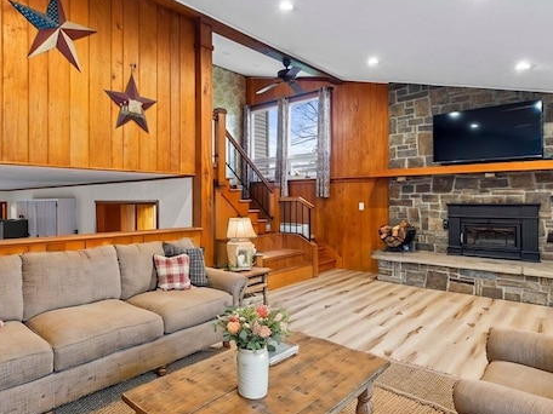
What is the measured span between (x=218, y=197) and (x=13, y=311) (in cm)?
307

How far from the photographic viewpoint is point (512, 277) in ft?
17.5

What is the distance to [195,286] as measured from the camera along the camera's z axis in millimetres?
3567

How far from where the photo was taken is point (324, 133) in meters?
7.35

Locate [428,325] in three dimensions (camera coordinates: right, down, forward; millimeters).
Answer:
(1637, 1287, 4249)

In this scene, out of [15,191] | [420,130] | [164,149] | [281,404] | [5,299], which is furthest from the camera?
[15,191]

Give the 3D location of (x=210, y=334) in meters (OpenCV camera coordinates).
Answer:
(-0.58, 1.11, 3.20)

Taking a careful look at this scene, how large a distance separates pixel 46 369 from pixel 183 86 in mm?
3346

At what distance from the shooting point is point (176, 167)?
4.36 m

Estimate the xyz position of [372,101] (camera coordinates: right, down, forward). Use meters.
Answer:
(1.73, -1.93, 6.98)

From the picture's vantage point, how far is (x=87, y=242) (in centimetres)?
352

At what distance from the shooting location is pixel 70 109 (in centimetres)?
331

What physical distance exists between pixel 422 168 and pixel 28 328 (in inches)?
222

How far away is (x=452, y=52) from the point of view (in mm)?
4048

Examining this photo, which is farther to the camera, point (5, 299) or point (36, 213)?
point (36, 213)

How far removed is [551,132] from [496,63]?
1.93m

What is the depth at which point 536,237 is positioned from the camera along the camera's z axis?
5598 mm

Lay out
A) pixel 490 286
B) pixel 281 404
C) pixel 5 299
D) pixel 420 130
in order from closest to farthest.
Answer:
pixel 281 404, pixel 5 299, pixel 490 286, pixel 420 130

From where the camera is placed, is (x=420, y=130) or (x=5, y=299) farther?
(x=420, y=130)

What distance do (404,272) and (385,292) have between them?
2.32 ft

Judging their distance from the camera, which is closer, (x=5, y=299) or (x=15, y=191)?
(x=5, y=299)

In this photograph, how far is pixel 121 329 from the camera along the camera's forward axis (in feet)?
8.31

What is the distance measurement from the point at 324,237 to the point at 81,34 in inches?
218
